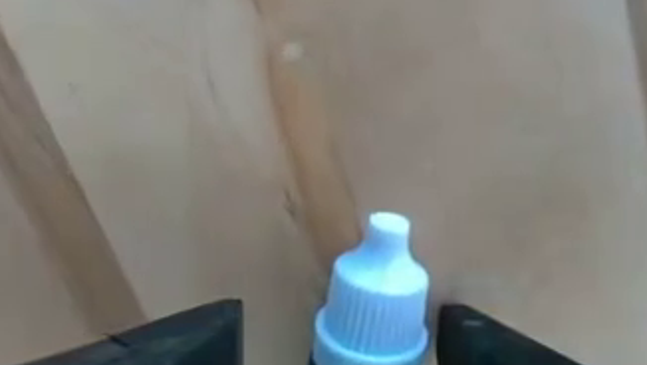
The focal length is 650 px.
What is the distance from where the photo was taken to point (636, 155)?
0.092m

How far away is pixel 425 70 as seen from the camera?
0.090 metres

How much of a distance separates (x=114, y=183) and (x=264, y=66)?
0.031 metres

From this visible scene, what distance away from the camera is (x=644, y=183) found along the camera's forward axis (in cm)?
9.3

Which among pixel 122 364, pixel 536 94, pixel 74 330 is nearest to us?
pixel 122 364

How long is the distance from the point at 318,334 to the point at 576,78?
52mm

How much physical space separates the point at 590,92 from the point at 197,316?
2.45 inches

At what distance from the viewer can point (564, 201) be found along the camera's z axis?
9.5 cm

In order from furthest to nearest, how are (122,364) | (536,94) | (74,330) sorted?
(74,330)
(536,94)
(122,364)

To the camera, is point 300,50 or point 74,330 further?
point 74,330

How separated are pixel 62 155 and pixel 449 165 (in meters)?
0.059

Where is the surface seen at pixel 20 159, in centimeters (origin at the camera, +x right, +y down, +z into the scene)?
(-4.8, -0.4, 10.0)

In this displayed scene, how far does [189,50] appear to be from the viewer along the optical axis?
0.302 feet

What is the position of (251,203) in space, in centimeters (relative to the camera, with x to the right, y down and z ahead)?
(-1.1, 0.3, 9.9)

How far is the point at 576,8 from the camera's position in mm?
86

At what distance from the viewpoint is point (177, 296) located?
0.350 ft

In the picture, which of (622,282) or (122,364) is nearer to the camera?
(122,364)

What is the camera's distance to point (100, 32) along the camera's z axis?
92mm

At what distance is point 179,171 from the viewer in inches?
3.89

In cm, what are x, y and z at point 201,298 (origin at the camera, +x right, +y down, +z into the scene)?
(-2.1, 2.0, 10.7)

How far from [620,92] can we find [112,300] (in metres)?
0.085

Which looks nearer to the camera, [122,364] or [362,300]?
[122,364]
